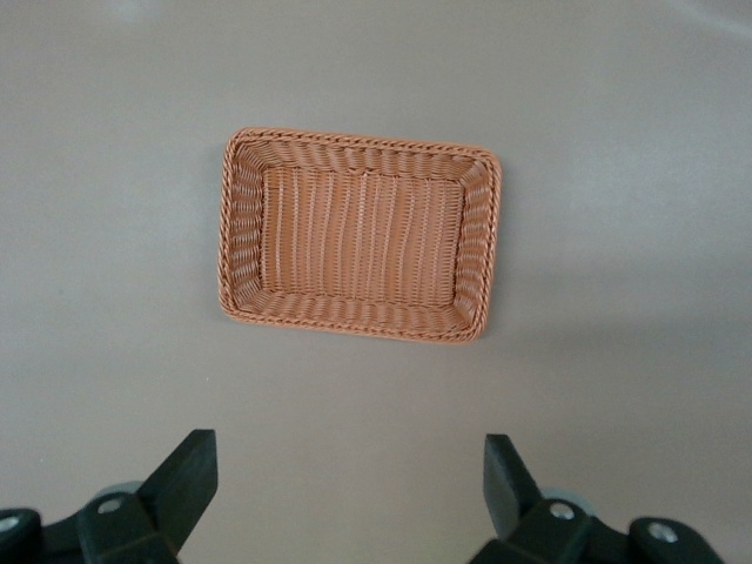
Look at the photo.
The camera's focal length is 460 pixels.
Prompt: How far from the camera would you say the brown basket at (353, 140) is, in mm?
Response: About 552 millimetres.

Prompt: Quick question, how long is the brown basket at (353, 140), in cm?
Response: About 34.5 centimetres.

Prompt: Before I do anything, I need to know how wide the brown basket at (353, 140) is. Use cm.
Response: About 24.4 centimetres.

